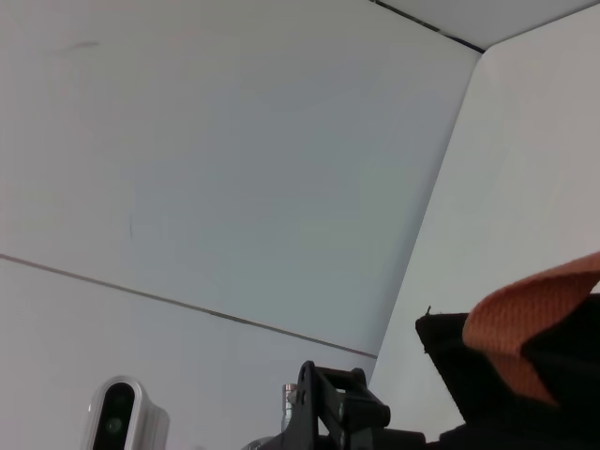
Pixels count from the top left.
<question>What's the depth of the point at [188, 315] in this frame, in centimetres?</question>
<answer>71.3 centimetres</answer>
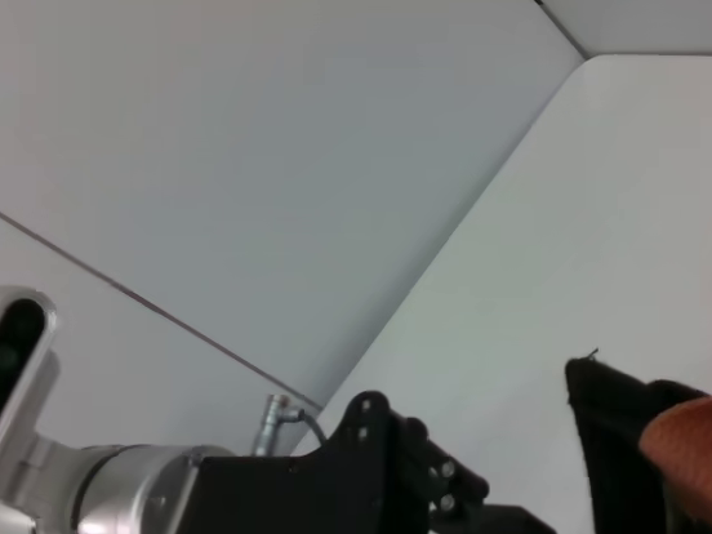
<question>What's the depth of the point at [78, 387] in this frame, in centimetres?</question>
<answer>69.1 centimetres</answer>
